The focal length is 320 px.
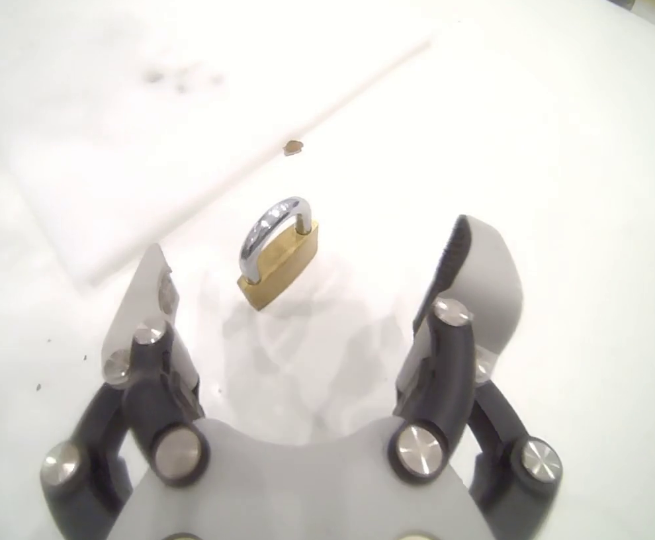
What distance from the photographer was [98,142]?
188 millimetres

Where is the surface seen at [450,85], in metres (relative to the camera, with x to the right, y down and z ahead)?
(0.092, -0.137, 0.225)

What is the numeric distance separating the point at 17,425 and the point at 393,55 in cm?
32.7

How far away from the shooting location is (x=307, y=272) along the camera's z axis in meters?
0.17

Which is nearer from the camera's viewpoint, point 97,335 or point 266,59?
point 97,335

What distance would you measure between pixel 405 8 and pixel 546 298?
0.26 meters

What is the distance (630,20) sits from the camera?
10.43 inches

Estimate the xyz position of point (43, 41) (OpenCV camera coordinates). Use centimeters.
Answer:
(-23.7, -18.9, 21.9)

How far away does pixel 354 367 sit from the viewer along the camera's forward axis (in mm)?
159

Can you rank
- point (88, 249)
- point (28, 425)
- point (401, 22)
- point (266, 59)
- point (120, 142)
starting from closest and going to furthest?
point (28, 425), point (88, 249), point (120, 142), point (266, 59), point (401, 22)

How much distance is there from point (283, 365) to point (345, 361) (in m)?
0.03

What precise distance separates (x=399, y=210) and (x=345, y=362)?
0.300 ft

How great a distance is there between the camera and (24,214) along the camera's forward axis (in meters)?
0.17

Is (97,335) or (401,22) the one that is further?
(401,22)

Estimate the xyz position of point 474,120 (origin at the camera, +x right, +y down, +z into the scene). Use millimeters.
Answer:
(103, -105, 215)

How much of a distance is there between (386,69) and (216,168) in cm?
15.0

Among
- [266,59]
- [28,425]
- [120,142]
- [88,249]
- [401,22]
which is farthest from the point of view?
[401,22]

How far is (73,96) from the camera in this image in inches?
7.87

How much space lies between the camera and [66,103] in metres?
0.20

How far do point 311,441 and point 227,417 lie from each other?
0.04m

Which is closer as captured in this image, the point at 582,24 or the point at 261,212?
the point at 261,212

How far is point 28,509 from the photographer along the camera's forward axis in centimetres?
13.2

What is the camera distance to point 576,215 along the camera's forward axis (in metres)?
0.19
